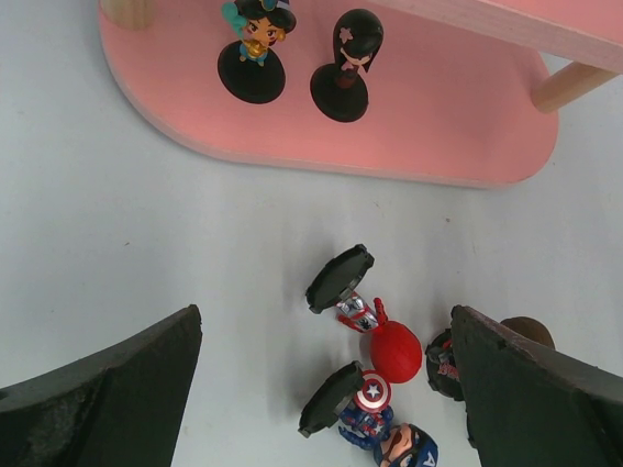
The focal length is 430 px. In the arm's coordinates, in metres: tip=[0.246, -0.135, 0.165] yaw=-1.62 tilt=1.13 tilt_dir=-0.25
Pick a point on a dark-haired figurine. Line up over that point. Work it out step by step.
Dark-haired figurine: at (338, 88)
Where the gripper would land: (238, 337)
Error right in the image ~ 0.059 m
Error up in the image ~ 0.180 m
Image right, in the arm's axes = (cos(yaw), sin(yaw)) = (cos(-1.62), sin(-1.62)) = (-0.049, -0.999)
Image up, in the arm's axes = (-sin(yaw), cos(yaw)) = (0.999, -0.049)
Move = error right * image right + error up * image up = 0.059 * (-0.049, -0.999) + 0.180 * (0.999, -0.049) = (0.177, -0.068) m
Goal = tip + move = (0.246, -0.135) + (0.177, -0.068) = (0.423, -0.203) m
Distance to move = sqrt(0.177**2 + (-0.068)**2) = 0.190 m
Lined up to begin with (within 0.02 m)? 0.190 >= 0.02, so no
